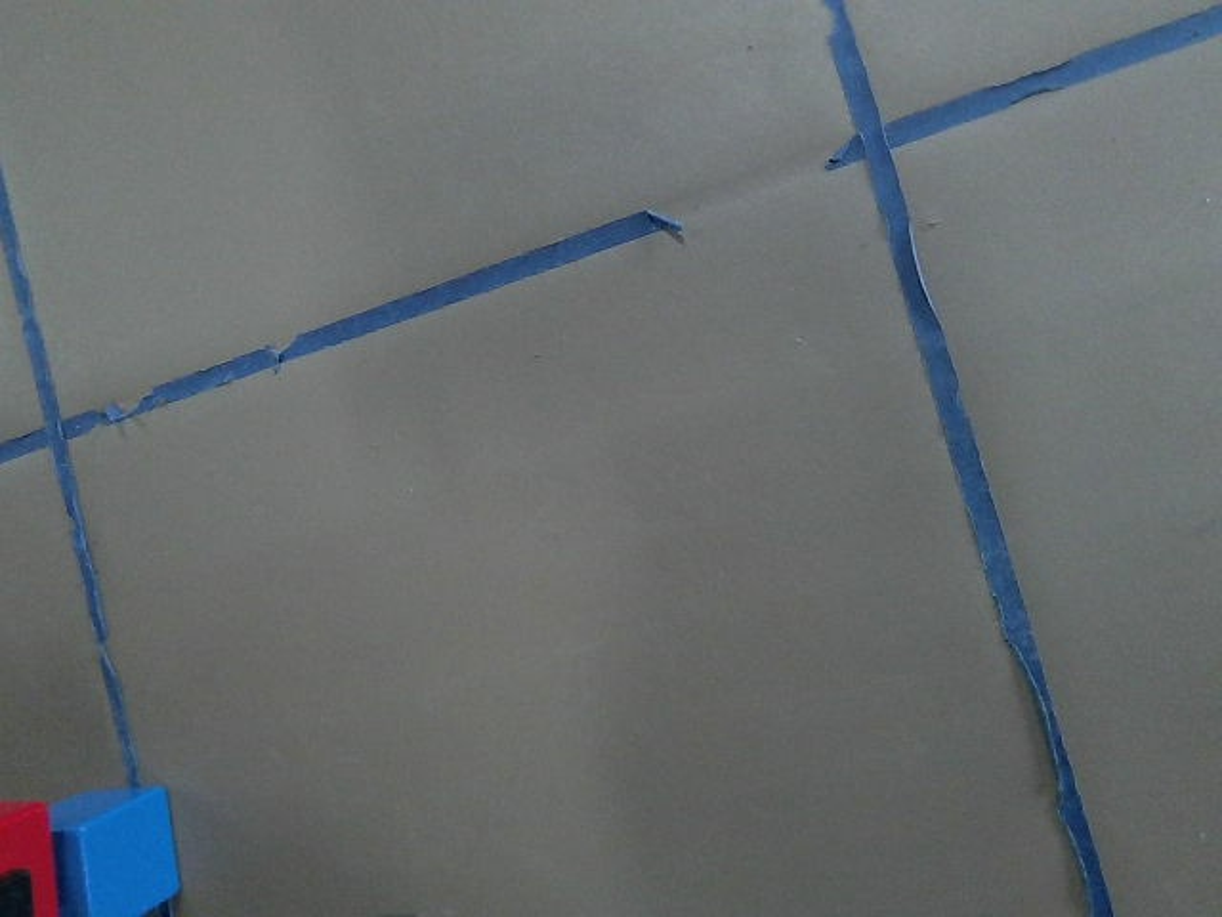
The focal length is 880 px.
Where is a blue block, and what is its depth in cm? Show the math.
Pixel: (117, 860)
Endpoints: (57, 860), (175, 847)
Size in pixels = sqrt((175 - 57)^2 + (860 - 847)^2) = 119 px
True size ≈ 5.2 cm
Depth = focal length * true size / size in pixels = 880 * 5.2 / 119 = 38.5 cm
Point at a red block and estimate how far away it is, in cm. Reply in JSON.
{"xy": [27, 854], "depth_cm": 34.3}
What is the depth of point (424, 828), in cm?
38.1
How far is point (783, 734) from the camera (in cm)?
34.4
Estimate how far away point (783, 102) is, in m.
0.34
